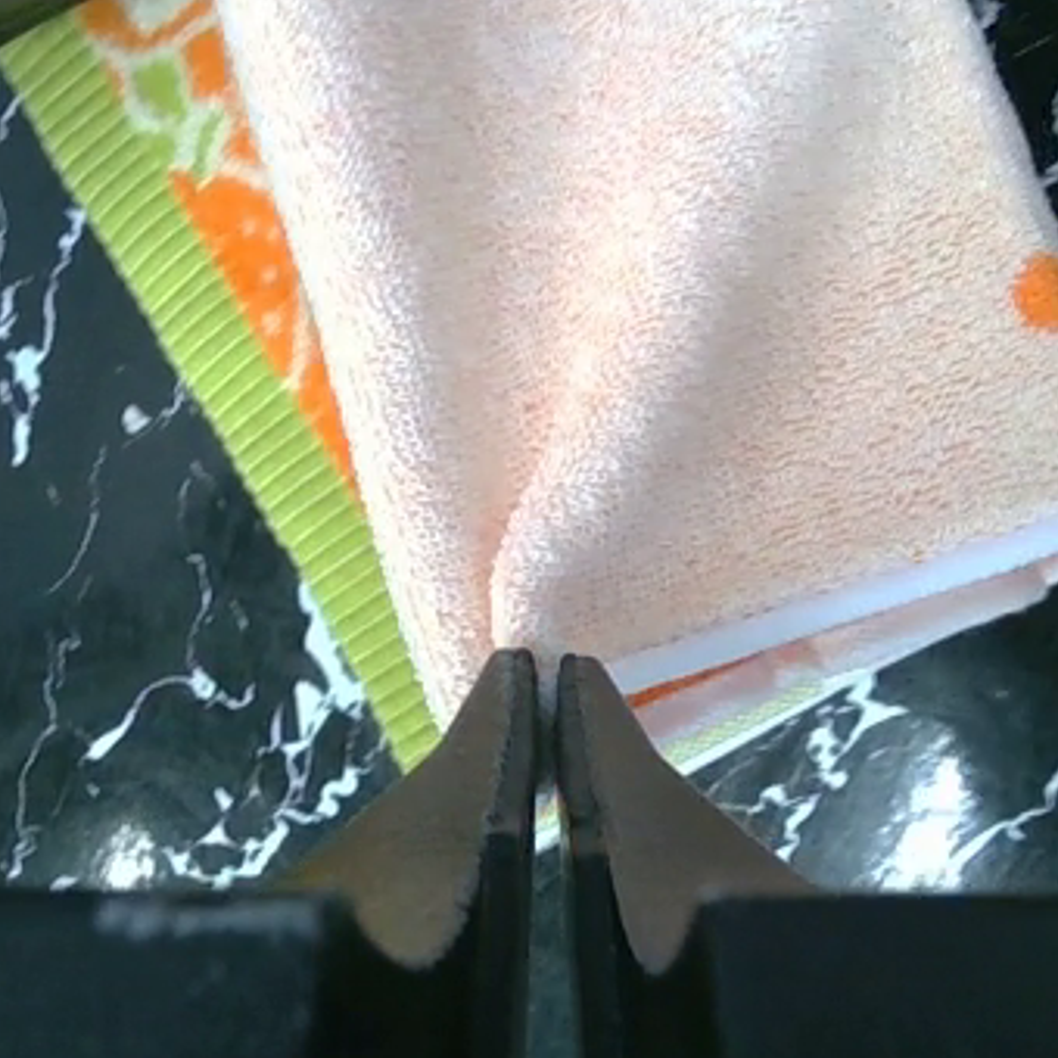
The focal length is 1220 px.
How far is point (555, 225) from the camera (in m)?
0.166
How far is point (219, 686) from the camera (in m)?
0.258
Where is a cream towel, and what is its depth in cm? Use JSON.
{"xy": [717, 365], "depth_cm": 15.9}
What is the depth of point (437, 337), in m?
0.163
